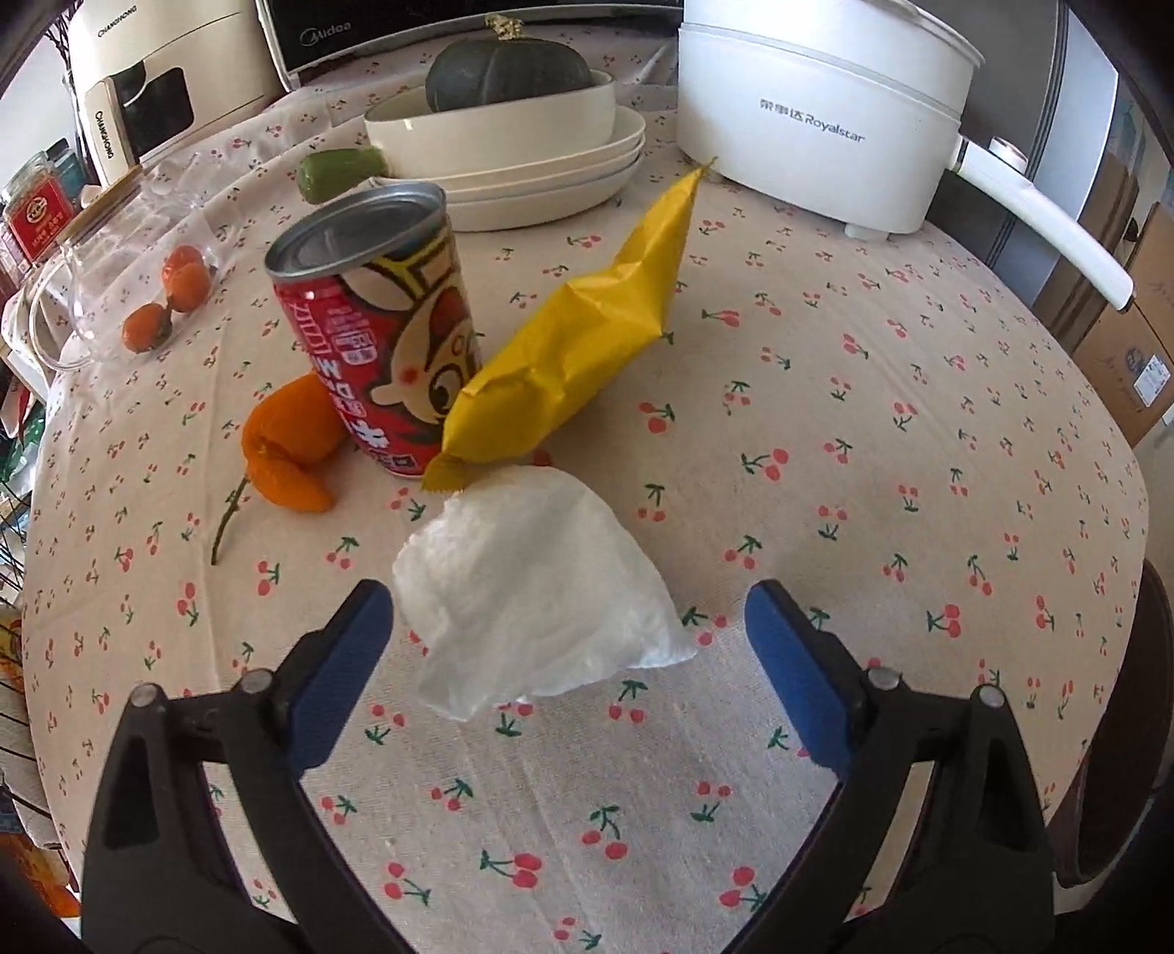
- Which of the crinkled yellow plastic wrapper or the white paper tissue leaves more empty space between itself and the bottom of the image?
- The crinkled yellow plastic wrapper
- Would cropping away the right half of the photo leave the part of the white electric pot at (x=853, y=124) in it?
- No
